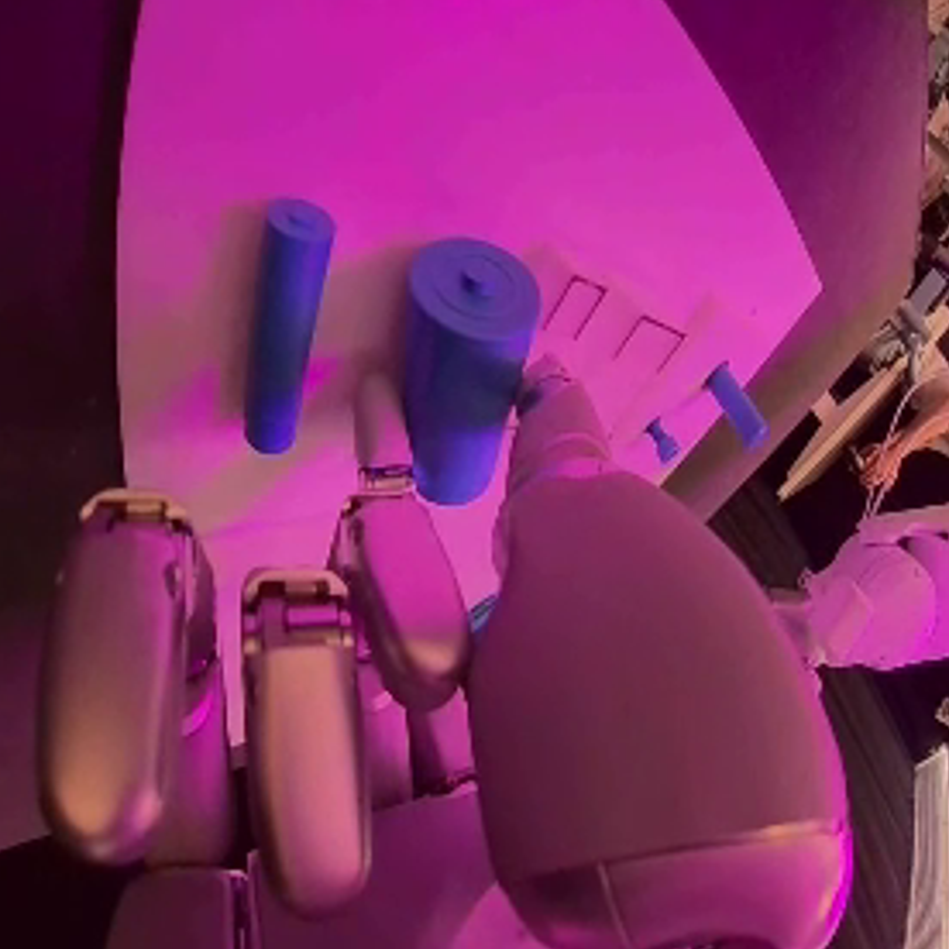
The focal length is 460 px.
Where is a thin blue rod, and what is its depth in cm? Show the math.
Location: (283, 324)
Endpoints: (268, 455), (302, 200)
Size in pixels = √((302 − 268)² + (455 − 200)²) = 257 px
Real size ≈ 5.0 cm
Distance = focal length × real size / size in pixels = 460 × 5.0 / 257 = 8.9 cm
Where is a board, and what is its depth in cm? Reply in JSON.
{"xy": [359, 8], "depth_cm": 6.3}
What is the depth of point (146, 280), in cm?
7.5
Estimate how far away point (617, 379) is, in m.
0.179
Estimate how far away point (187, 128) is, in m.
0.061
